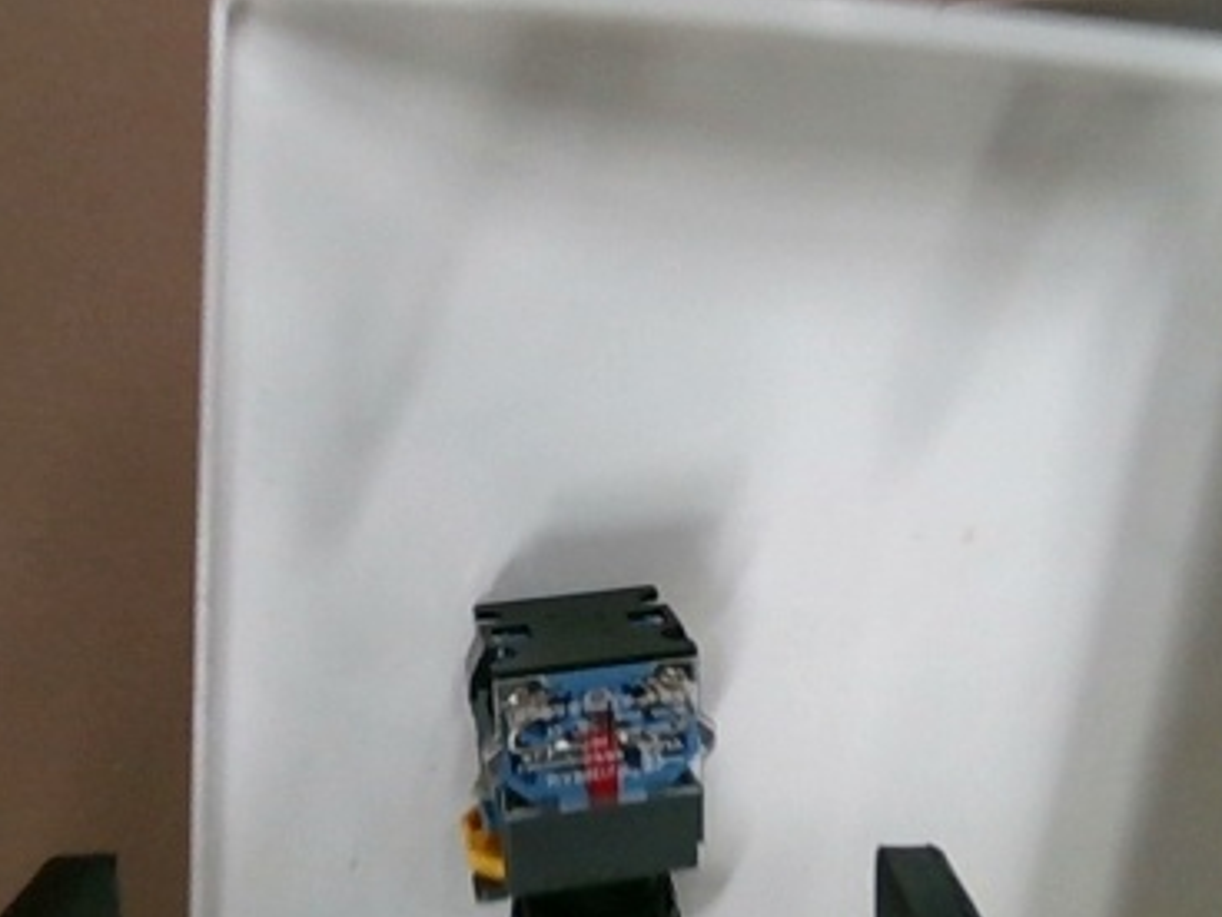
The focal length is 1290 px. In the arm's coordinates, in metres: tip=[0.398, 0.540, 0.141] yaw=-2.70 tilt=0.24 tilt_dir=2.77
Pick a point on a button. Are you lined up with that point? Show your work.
Button: pixel (596, 845)
Where the gripper would land: (473, 739)
Offset right in the picture ≈ 0.016 m
Offset up in the picture ≈ -0.013 m
Picture right, in the arm's axes = (cos(yaw), sin(yaw)) = (cos(-2.70), sin(-2.70)) = (-0.904, -0.427)
Picture up, in the arm's axes = (-sin(yaw), cos(yaw)) = (0.427, -0.904)
Move = offset right * picture right + offset up * picture up = 0.016 * (-0.904, -0.427) + (-0.013) * (0.427, -0.904) = (-0.020, 0.005) m
Target = tip + move = (0.398, 0.540) + (-0.020, 0.005) = (0.378, 0.545) m
Distance to move = sqrt((-0.020)^2 + 0.005^2) = 0.021 m
Lined up (within 0.02 m)? 0.021 >= 0.02, so no
